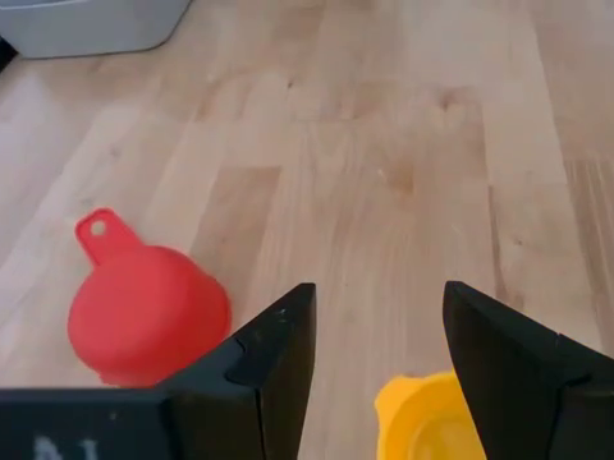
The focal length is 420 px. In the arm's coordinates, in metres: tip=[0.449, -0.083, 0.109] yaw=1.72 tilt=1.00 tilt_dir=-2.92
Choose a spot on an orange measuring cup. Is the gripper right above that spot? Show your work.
Orange measuring cup: pixel (150, 313)
Spot straight below the gripper: (390, 391)
Offset right in the picture ~ -0.110 m
Offset up in the picture ~ 0.037 m
Picture right, in the arm's axes = (cos(yaw), sin(yaw)) = (cos(1.72), sin(1.72)) = (-0.149, 0.989)
Picture up, in the arm's axes = (-sin(yaw), cos(yaw)) = (-0.989, -0.149)
Move = offset right * picture right + offset up * picture up = -0.110 * (-0.149, 0.989) + 0.037 * (-0.989, -0.149) = (-0.020, -0.114) m
New position = tip + move = (0.449, -0.083) + (-0.020, -0.114) = (0.429, -0.197) m
Distance to move = sqrt((-0.020)**2 + (-0.114)**2) = 0.116 m
Lined up (within 0.02 m)? 0.116 >= 0.02, so no
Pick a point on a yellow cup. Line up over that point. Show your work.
Yellow cup: pixel (429, 432)
Spot straight below the gripper: (390, 391)
Offset right in the picture ~ 0.015 m
Offset up in the picture ~ -0.012 m
Picture right, in the arm's axes = (cos(yaw), sin(yaw)) = (cos(1.72), sin(1.72)) = (-0.149, 0.989)
Picture up, in the arm's axes = (-sin(yaw), cos(yaw)) = (-0.989, -0.149)
Move = offset right * picture right + offset up * picture up = 0.015 * (-0.149, 0.989) + (-0.012) * (-0.989, -0.149) = (0.010, 0.017) m
New position = tip + move = (0.449, -0.083) + (0.010, 0.017) = (0.459, -0.066) m
Distance to move = sqrt(0.010**2 + 0.017**2) = 0.01972 m
Lined up before the move (within 0.02 m)? 0.01972 < 0.02, so yes
